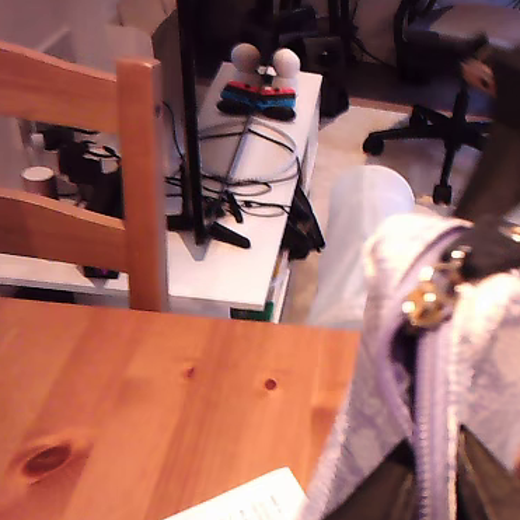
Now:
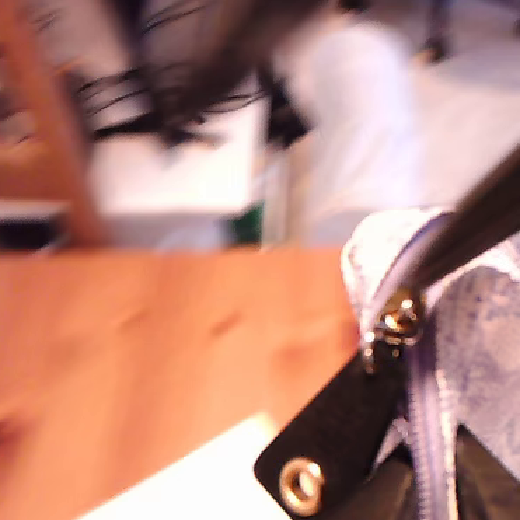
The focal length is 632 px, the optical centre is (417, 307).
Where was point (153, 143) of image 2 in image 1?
[189, 238]
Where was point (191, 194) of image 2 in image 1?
[217, 285]
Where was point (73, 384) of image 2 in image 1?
[131, 419]
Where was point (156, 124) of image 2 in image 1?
[194, 222]
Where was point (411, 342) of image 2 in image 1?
moved
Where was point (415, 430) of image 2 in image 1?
moved
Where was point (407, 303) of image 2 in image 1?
moved
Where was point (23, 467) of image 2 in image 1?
[81, 483]
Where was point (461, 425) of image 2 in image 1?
moved
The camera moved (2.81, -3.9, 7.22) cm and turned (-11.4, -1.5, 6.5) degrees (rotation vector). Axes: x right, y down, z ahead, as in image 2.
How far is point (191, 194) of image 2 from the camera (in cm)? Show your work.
In image 1: (217, 285)
Lens distortion: small
Without the rotation = (217, 285) rotated by (11.4, 1.5, -6.5) degrees = (222, 180)
Parallax in x = 222 − 191 = 31 px
Pixels from centre = 222 − 417 = -195 px
Depth = (focal length × move right − pixels from centre × move ahead) / parallax = (632 × 2.81 − (-195) × 7.22) / 31 = (1775.92 − (-1407.9)) / 31 = 3183.82 / 31 = 102.7 cm
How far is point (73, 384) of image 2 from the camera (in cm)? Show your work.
In image 1: (131, 419)
Lens distortion: small
Without the rotation = (131, 419) rotated by (11.4, 1.5, -6.5) degrees = (163, 321)
Parallax in x = 163 − 73 = 90 px
Pixels from centre = 163 − 417 = -254 px
Depth = (focal length × move right − pixels from centre × move ahead) / parallax = (632 × 2.81 − (-254) × 7.22) / 90 = (1775.92 − (-1833.88)) / 90 = 3609.8 / 90 = 40.1 cm
